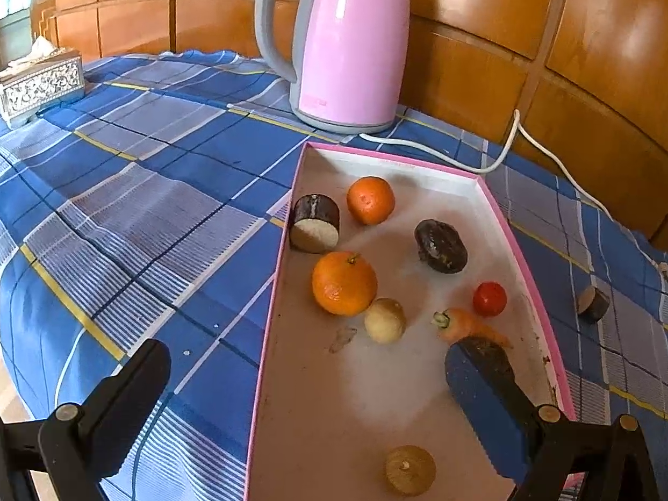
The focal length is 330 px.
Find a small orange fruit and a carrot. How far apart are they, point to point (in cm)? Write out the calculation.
Small orange fruit: at (343, 278), depth ≈ 18.5 cm
Carrot: at (457, 324), depth ≈ 18.6 cm
Offset across the image ≈ 7.9 cm
Depth offset = 18.6 - 18.5 = 0.1 cm
Total distance = sqrt(offset across the image^2 + depth offset^2) = sqrt(7.9^2 + 0.1^2) = 7.9 cm
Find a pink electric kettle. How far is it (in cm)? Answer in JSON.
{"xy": [350, 45], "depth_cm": 31.3}
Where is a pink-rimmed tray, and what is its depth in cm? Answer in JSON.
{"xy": [329, 414], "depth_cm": 15.7}
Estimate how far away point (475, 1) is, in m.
0.344
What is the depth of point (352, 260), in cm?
19.1
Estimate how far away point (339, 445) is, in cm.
14.5
